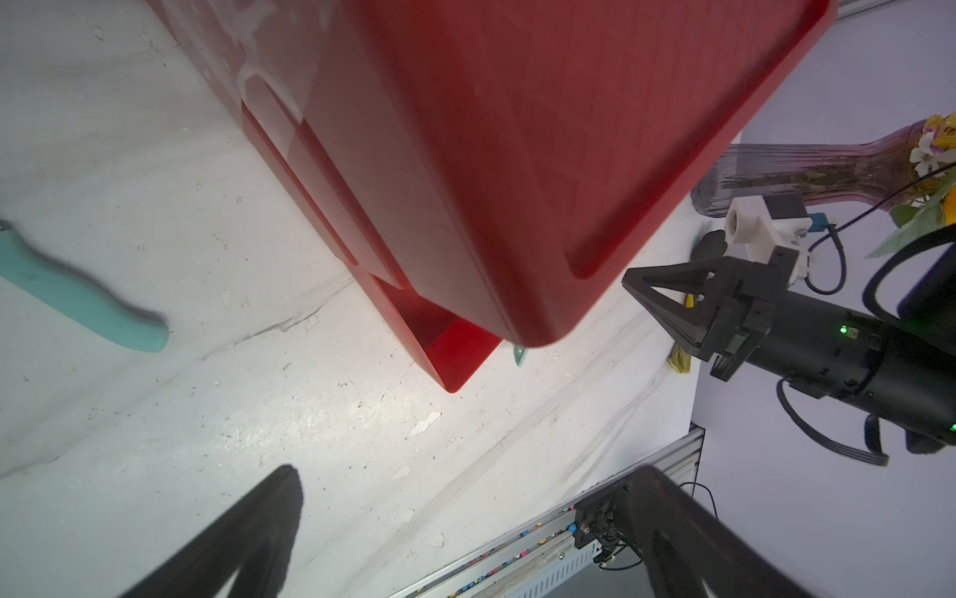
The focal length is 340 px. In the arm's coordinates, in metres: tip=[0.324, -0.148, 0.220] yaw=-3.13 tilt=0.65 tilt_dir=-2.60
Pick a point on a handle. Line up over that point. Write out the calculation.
Handle: at (147, 335)
Going straight down, the gripper lands at: (329, 328)
Error right in the image: about -0.102 m
Error up in the image: about 0.013 m (as if seen from straight overhead; perspective puts the point's pixel below the landing spot)
Image right, in the arm's axes = (cos(yaw), sin(yaw)) = (cos(-3.13), sin(-3.13)) = (-1.000, -0.012)
Image up, in the arm's axes = (-sin(yaw), cos(yaw)) = (0.012, -1.000)
Move = error right * image right + error up * image up = -0.102 * (-1.000, -0.012) + 0.013 * (0.012, -1.000) = (0.102, -0.012) m
Target = tip + move = (0.324, -0.148) + (0.102, -0.012) = (0.426, -0.160) m
Distance to move = sqrt(0.102^2 + (-0.012)^2) = 0.103 m
Lined up to begin with (within 0.02 m)? 0.103 >= 0.02, so no
